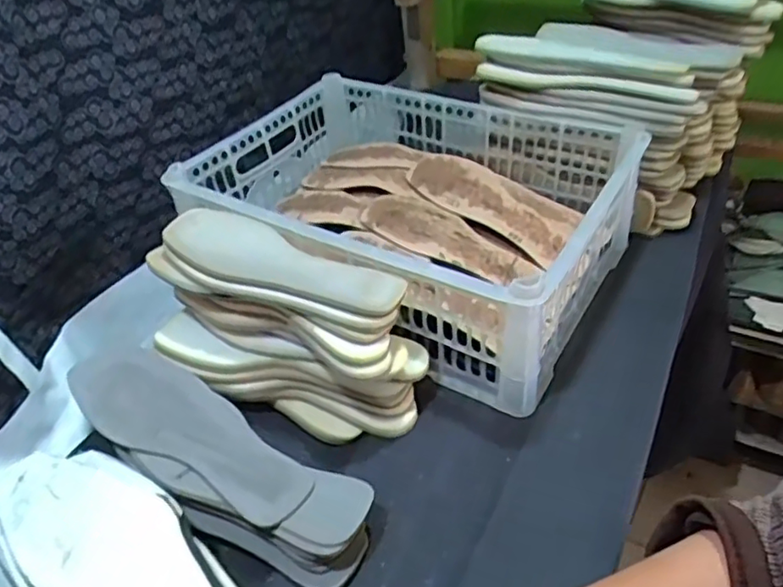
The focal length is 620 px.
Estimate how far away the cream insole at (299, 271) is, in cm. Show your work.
Opposite edges: (165, 226), (398, 304)
Real size ≈ 21.6 cm
Size in pixels = √((398 − 165)² + (304 − 226)²) = 246 px
Depth = focal length × real size ÷ size in pixels = 620 × 21.6 ÷ 246 = 54.4 cm
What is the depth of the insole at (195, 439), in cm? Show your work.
Opposite edges: (75, 364), (304, 502)
Real size ≈ 22.5 cm
Size in pixels = √((304 − 75)² + (502 − 364)²) = 267 px
Depth = focal length × real size ÷ size in pixels = 620 × 22.5 ÷ 267 = 52.2 cm
